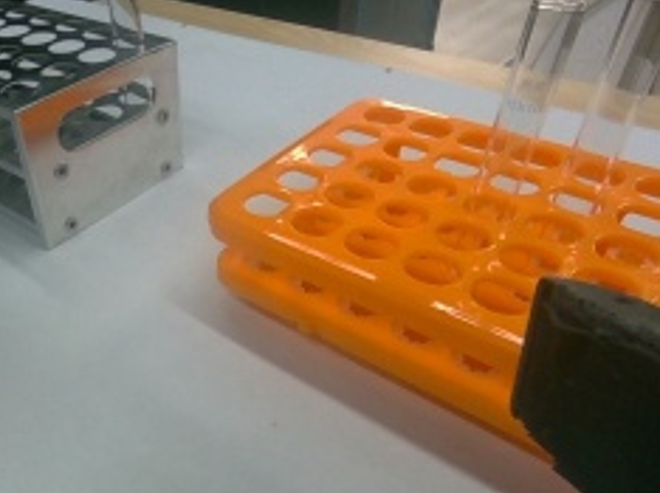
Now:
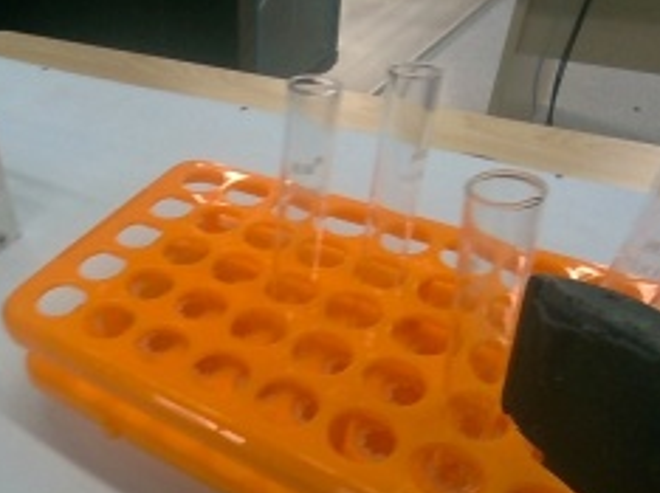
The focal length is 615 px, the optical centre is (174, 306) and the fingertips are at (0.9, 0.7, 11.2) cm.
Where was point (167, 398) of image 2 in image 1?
[381, 287]
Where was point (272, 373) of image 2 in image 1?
[479, 272]
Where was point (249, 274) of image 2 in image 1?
[445, 192]
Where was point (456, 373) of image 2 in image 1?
out of view
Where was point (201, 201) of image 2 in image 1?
[385, 133]
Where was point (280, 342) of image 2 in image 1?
[484, 249]
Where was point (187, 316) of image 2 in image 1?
[390, 222]
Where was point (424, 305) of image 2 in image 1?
[628, 228]
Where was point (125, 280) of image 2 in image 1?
[324, 191]
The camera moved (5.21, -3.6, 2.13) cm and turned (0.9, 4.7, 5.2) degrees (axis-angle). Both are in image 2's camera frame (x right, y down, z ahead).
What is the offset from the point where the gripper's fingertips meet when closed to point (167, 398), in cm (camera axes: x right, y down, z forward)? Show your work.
In image 1: (381, 287)
Lens distortion: small
Corrected for the turn = (381, 287) rotated by (-0.9, -4.7, -5.2) degrees = (324, 281)
Parallax in x = 324 − 167 = 157 px
Pixels from centre = 324 − 174 = 150 px
Depth = (focal length × move right − pixels from centre × move ahead) / parallax = (615 × 5.21 − 150 × 2.13) / 157 = (3204.15 − 319.5) / 157 = 2884.65 / 157 = 18.4 cm
Right of the camera = (x − centre x) × depth / focal length = (167 − 174) × 18.4 / 615 = -0.2 cm
Down from the camera = (y − centre y) × depth / focal length = (398 − 306) × 18.4 / 615 = 2.8 cm
Offset = (right, down, depth) − fingertips = (-0.2, 2.8, 18.4) − (0.9, 0.7, 11.2) = (-1.1, 2.1, 7.2) cm
Between the fingers? no
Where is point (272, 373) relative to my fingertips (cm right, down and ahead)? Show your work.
In image 1: (479, 272)
Lens distortion: small
Corrected for the turn = (479, 272) rotated by (-0.9, -4.7, -5.2) degrees = (415, 258)
Parallax in x = 415 − 272 = 143 px
Pixels from centre = 415 − 174 = 241 px
Depth = (focal length × move right − pixels from centre × move ahead) / parallax = (615 × 5.21 − 241 × 2.13) / 143 = (3204.15 − 513.33) / 143 = 2690.82 / 143 = 18.8 cm
Right of the camera = (x − centre x) × depth / focal length = (272 − 174) × 18.8 / 615 = 3.0 cm
Down from the camera = (y − centre y) × depth / focal length = (373 − 306) × 18.8 / 615 = 2.0 cm
Offset = (right, down, depth) − fingertips = (3.0, 2.0, 18.8) − (0.9, 0.7, 11.2) = (2.1, 1.3, 7.6) cm
Between the fingers? no
